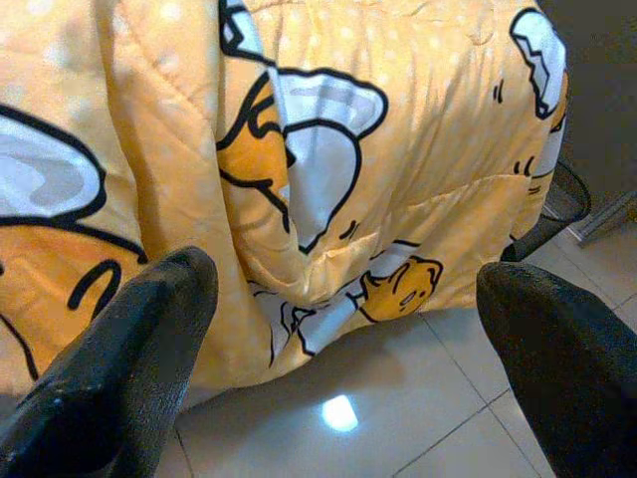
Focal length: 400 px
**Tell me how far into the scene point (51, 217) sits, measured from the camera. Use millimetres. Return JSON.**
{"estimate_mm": 201}

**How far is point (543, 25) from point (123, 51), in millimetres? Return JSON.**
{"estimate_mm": 451}

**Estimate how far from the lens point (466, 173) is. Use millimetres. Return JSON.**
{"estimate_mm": 458}

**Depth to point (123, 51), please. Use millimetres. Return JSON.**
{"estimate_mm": 209}

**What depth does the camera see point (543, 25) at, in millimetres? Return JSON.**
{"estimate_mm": 449}

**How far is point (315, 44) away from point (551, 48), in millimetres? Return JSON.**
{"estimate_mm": 304}

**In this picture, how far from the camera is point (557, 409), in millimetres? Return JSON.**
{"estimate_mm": 73}

